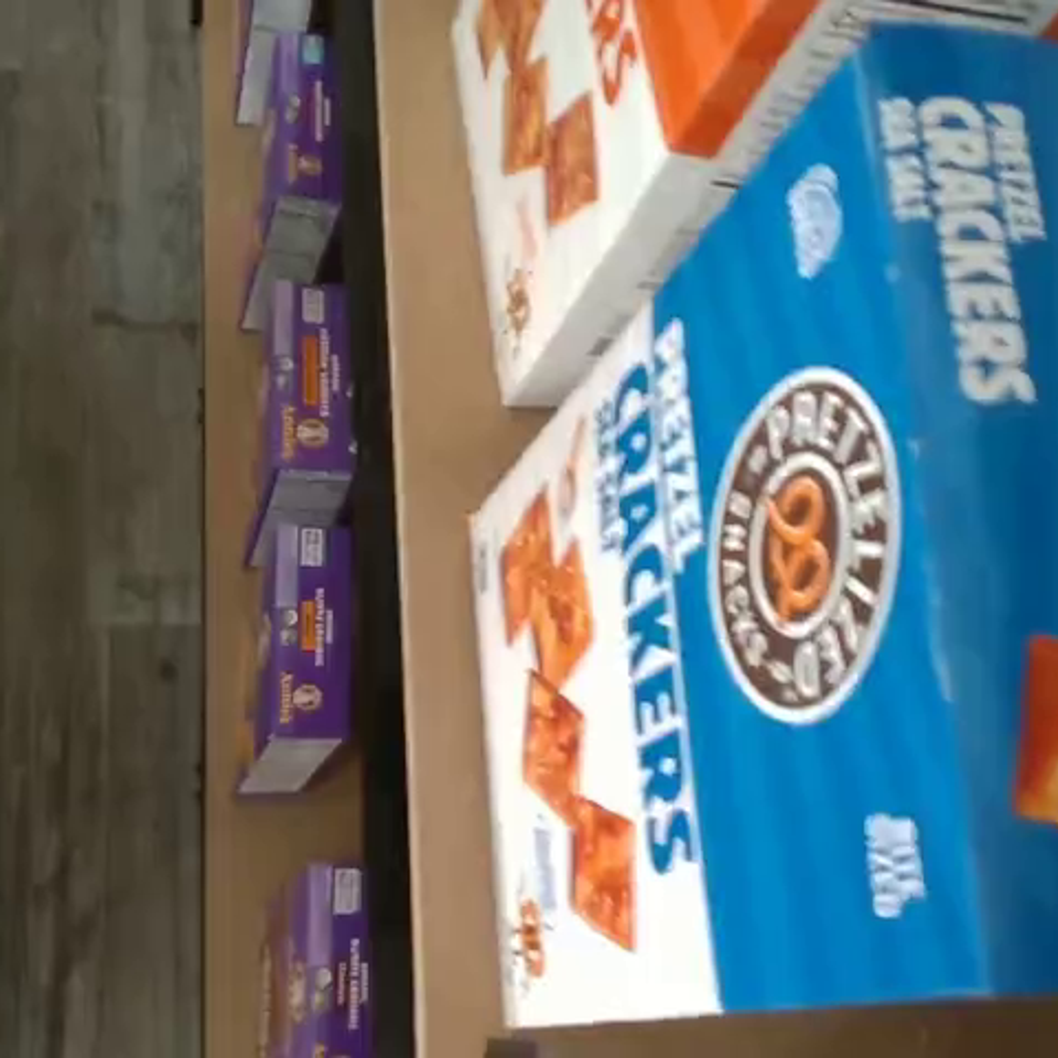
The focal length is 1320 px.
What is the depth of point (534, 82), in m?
0.360
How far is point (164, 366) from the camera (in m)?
1.122
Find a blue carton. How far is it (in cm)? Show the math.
Pixel: (904, 682)
Edge pixels: (861, 51), (929, 996)
Span in the image = sqrt((929 - 861)^2 + (996 - 51)^2) = 947 px
Actual span: about 13.7 cm
Distance = focal length * actual span / span in the image = 1320 * 13.7 / 947 = 19.1 cm
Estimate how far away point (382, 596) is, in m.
0.401
